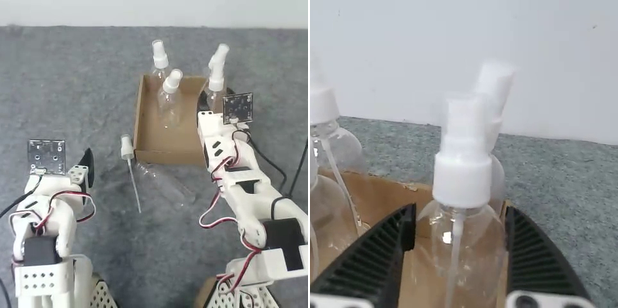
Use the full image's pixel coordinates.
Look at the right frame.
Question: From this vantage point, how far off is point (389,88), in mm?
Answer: roughly 364 millimetres

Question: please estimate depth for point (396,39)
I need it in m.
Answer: roughly 0.330 metres

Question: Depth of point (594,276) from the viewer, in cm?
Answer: roughly 22.7 centimetres

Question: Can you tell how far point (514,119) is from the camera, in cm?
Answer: roughly 36.9 centimetres

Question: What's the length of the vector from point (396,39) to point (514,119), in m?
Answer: roughly 0.170 metres

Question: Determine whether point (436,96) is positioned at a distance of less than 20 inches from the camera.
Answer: yes

